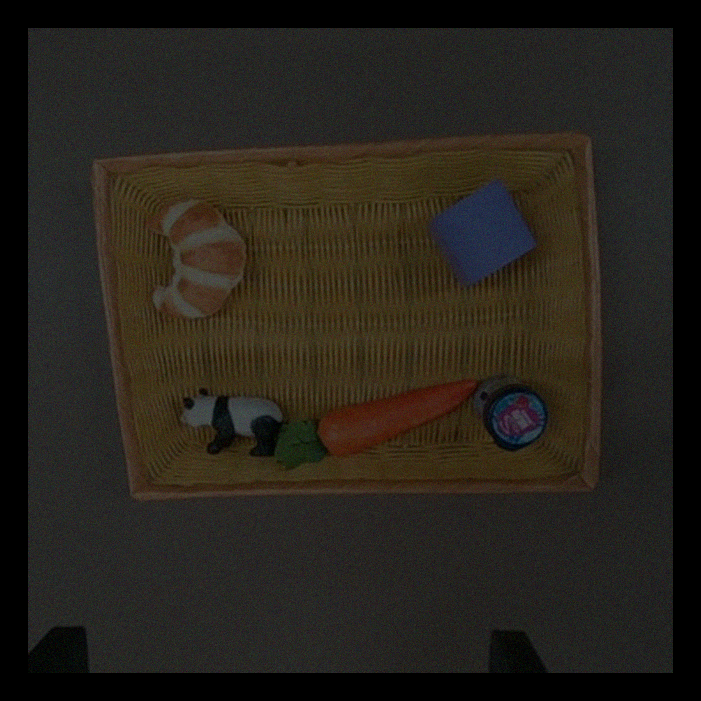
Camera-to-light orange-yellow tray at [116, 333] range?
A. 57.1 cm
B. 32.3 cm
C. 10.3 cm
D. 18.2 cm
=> A. 57.1 cm
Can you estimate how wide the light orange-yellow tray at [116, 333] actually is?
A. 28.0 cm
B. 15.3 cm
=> A. 28.0 cm
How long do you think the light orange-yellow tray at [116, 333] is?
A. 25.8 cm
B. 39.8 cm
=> B. 39.8 cm
